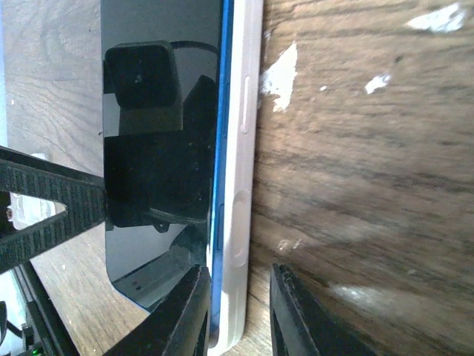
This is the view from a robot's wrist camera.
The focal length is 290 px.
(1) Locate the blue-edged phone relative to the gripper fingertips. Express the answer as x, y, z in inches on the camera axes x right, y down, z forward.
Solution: (-1.1, -3.3, 0.6)
